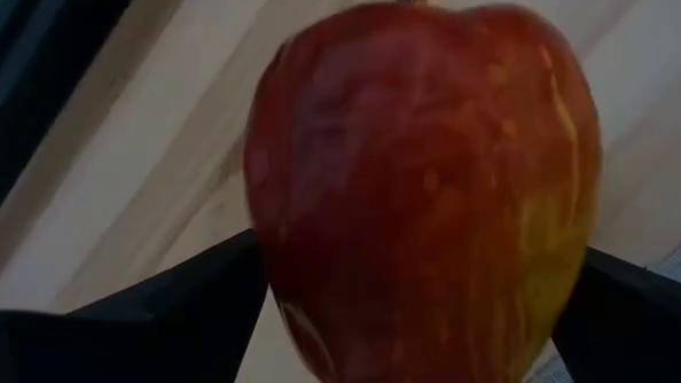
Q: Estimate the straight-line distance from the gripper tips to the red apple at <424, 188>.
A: Estimated at 5.1 cm.
